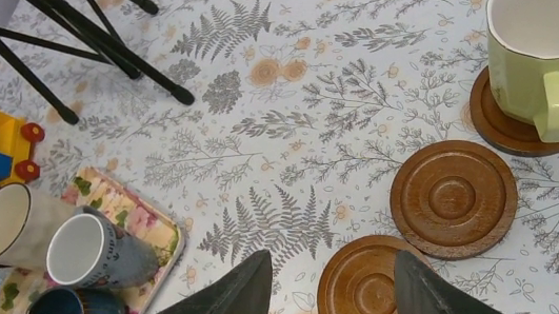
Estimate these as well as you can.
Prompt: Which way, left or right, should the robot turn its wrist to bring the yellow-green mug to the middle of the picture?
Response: right

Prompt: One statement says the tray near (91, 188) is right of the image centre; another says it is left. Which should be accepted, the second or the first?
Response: the second

